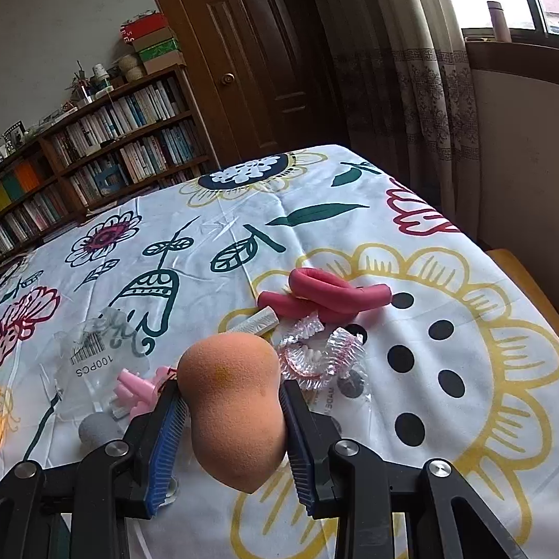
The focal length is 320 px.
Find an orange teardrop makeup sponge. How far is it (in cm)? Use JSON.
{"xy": [227, 374], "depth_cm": 10.1}
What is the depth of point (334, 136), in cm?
160.6
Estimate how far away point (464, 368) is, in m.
0.151
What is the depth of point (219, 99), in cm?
146.9
